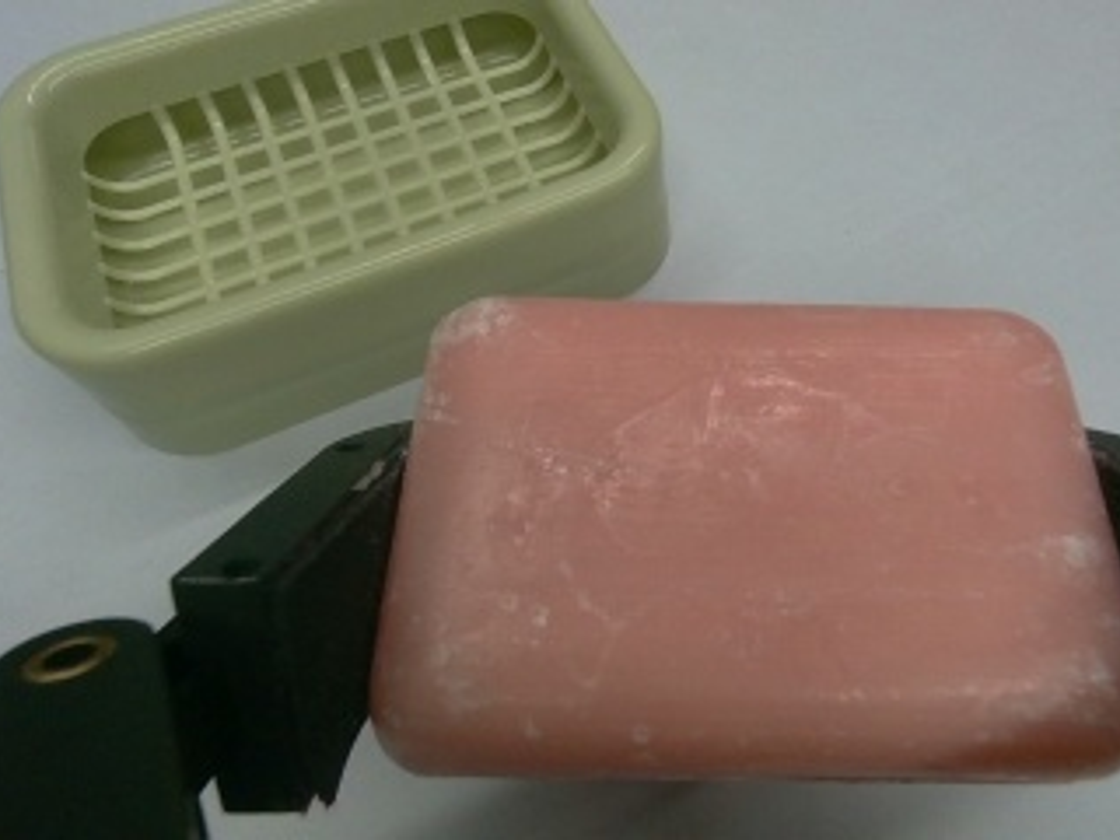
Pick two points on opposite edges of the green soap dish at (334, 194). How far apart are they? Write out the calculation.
Physical size ≈ 12.1 cm
Edges: (9, 290), (654, 102)
Apparent size = √((654 - 9)² + (290 - 102)²) = 672 px
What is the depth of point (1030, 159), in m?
0.189
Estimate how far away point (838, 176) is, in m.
0.186
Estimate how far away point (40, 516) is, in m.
0.147
